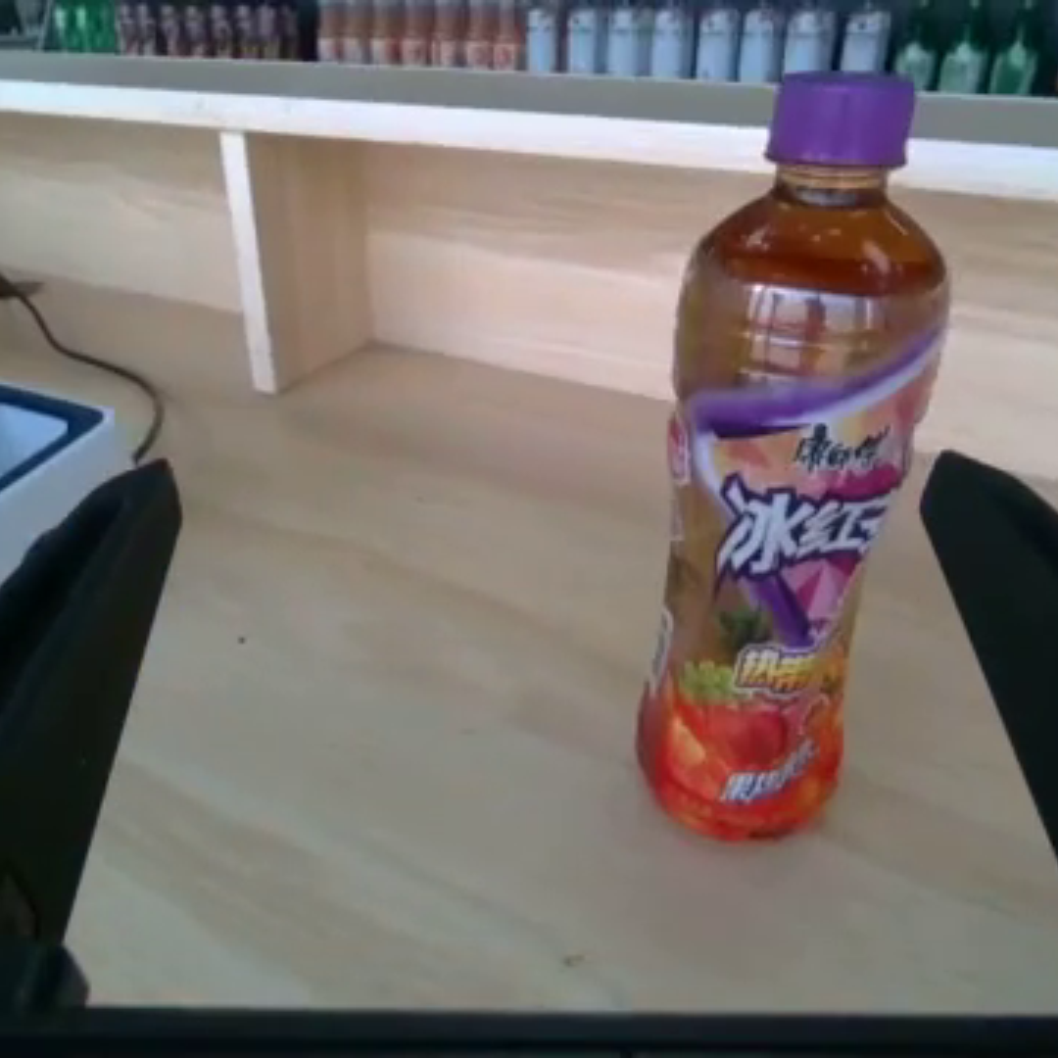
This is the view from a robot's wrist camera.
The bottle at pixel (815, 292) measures 2 inches across.
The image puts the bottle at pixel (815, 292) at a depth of 8 inches.
